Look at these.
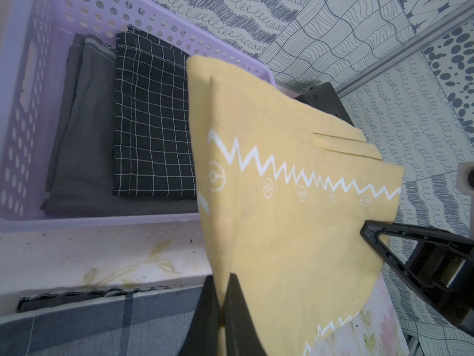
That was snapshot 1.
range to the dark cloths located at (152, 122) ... 244 millimeters
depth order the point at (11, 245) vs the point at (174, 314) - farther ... the point at (174, 314)
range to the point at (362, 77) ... 650 millimeters
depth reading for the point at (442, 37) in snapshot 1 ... 534 millimeters
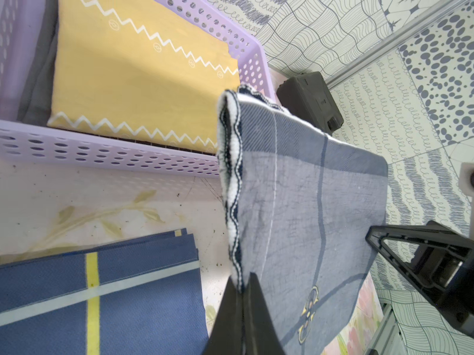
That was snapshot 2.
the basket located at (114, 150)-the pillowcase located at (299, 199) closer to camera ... the pillowcase
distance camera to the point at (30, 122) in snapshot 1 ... 164 millimeters
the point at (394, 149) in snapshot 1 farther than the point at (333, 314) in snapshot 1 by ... 417 millimeters
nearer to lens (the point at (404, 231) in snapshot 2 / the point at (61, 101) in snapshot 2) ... the point at (61, 101) in snapshot 2
